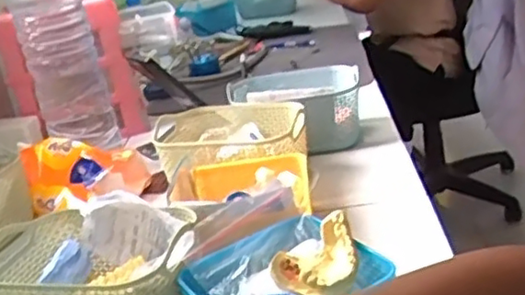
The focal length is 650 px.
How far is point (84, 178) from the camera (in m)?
0.753
